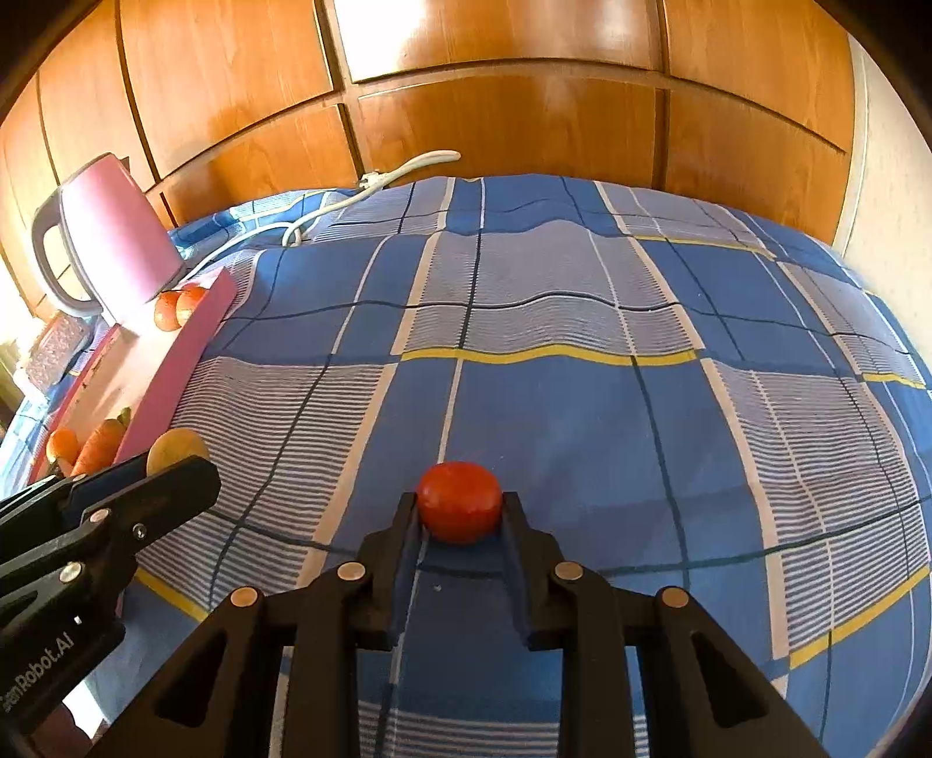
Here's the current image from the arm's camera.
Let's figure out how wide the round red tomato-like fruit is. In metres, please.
about 0.027 m
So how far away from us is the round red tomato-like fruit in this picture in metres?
about 0.108 m
